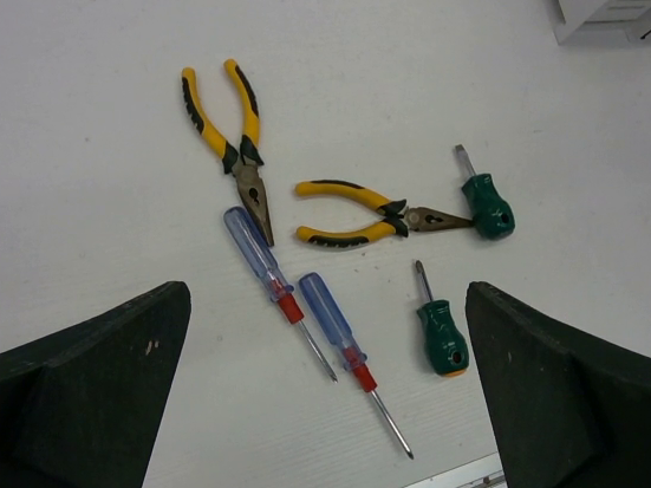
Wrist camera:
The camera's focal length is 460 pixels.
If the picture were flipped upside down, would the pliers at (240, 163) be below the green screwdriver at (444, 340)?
yes

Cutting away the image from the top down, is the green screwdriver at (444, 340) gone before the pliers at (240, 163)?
no

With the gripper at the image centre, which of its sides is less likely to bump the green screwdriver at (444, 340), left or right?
left

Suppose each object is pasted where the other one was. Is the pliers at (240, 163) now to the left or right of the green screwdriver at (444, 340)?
right

